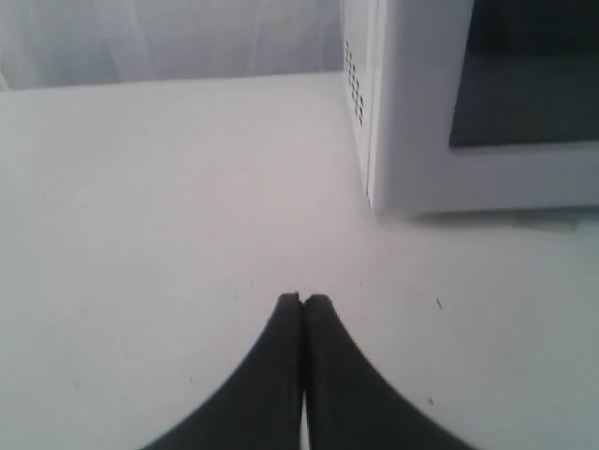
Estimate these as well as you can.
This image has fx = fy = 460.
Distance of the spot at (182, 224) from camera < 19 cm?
no
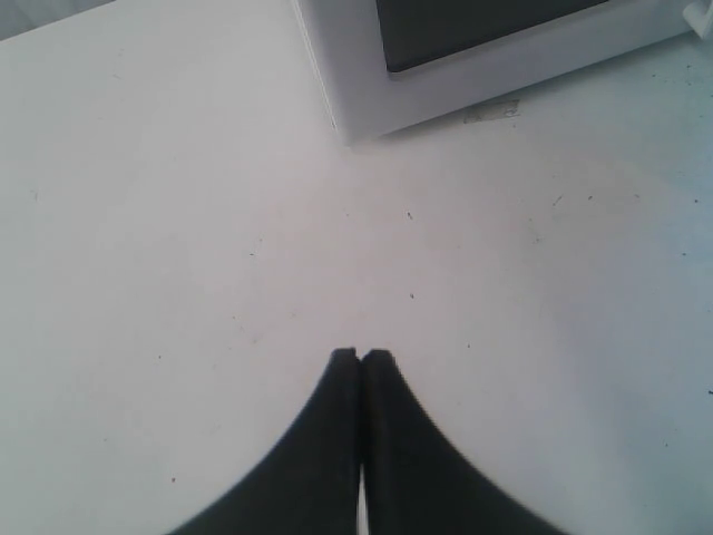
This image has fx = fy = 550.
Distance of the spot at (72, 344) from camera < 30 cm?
no
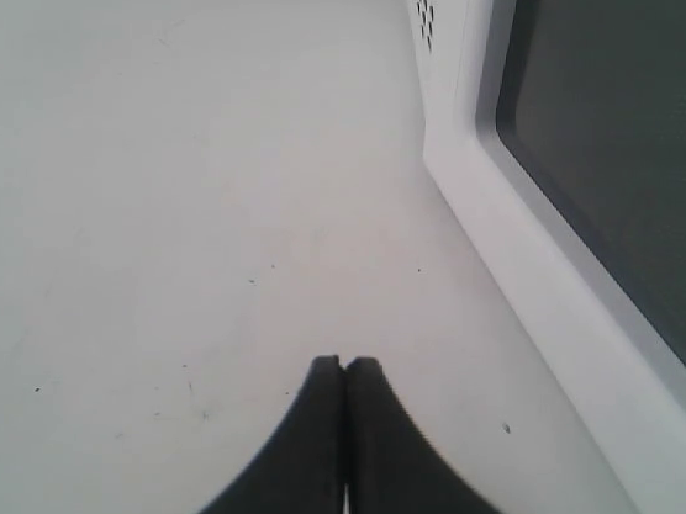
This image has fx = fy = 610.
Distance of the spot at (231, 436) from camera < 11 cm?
no
